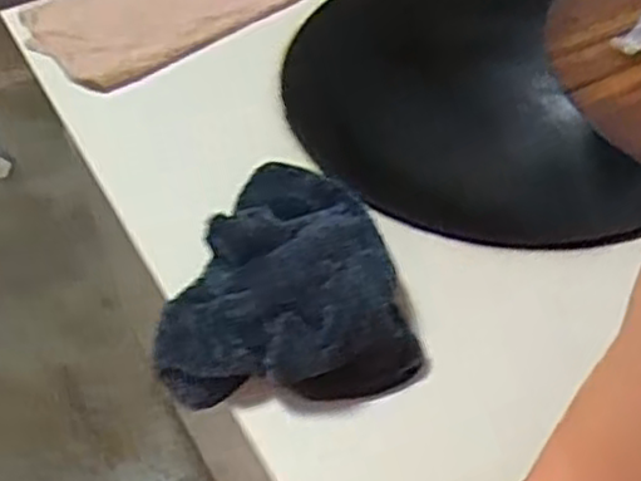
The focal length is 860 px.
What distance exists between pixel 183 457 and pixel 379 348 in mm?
955

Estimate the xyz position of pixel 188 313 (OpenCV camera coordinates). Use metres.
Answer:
(-0.105, 0.058, 0.694)

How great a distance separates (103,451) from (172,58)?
2.671 ft

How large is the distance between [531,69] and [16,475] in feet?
3.548

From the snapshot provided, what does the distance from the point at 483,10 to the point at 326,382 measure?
0.575 m

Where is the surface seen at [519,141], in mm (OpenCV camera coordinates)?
(232, -115, 986)

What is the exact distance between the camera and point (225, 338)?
0.662 meters

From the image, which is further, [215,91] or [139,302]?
[139,302]

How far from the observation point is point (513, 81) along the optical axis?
3.347 feet

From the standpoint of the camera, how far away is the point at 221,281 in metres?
0.707

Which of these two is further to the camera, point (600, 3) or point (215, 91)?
point (215, 91)

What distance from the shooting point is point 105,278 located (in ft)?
5.329

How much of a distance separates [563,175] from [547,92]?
0.134 meters

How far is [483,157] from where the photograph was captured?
97.0cm

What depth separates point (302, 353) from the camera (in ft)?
2.118

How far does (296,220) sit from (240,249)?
64 mm

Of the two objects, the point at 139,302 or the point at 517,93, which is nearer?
the point at 517,93

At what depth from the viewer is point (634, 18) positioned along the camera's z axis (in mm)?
934

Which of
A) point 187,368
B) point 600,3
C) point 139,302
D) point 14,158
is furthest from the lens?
point 14,158

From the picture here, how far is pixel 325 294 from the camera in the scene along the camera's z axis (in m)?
0.660

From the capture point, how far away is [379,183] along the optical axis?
3.074ft

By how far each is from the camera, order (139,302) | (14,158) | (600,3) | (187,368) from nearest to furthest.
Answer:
(187,368)
(600,3)
(139,302)
(14,158)

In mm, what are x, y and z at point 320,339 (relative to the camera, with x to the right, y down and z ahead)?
(0, 75, 649)
